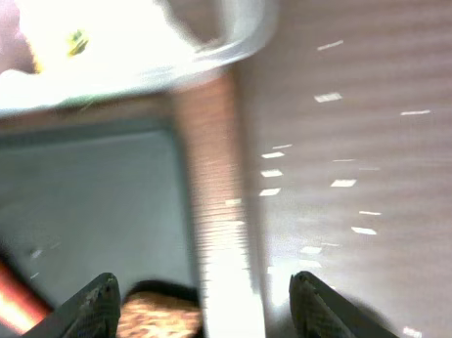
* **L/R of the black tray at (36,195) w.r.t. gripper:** left
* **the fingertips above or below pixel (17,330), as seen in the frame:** above
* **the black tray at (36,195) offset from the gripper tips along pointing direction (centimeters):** 14.4
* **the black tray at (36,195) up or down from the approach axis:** down
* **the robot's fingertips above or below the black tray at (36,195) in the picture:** below
